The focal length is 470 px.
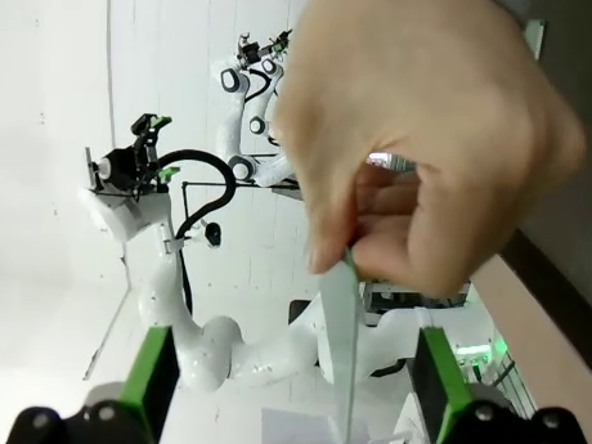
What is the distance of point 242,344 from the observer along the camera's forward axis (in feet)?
3.538

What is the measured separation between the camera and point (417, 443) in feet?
3.989

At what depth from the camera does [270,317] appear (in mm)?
3883

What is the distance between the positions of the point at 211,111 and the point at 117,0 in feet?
3.556

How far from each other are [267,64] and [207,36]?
125.5 centimetres

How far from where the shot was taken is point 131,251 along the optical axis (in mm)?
3799

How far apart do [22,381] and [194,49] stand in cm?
273.7

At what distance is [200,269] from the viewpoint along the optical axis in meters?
3.768

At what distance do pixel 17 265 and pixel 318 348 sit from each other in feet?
12.719

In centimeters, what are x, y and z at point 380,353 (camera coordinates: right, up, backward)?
(17.5, -27.3, -92.1)

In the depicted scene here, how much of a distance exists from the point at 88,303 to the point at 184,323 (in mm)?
3140

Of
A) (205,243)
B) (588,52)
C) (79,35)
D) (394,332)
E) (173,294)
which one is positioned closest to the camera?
(588,52)

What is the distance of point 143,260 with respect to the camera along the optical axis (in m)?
3.840

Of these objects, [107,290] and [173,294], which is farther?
[107,290]

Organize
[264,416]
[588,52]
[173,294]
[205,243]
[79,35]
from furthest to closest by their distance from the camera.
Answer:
[205,243], [79,35], [264,416], [173,294], [588,52]

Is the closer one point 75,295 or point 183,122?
point 183,122

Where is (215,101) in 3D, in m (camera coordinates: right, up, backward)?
(-0.584, 0.877, -3.229)

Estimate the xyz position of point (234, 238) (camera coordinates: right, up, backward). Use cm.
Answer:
(-48.7, -13.5, -364.8)

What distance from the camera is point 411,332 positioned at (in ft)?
3.092

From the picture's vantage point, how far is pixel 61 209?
3.527 m

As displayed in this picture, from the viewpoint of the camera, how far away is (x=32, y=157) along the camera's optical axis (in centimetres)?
329.2

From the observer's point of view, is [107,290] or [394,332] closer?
[394,332]

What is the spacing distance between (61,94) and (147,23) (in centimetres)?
87.2
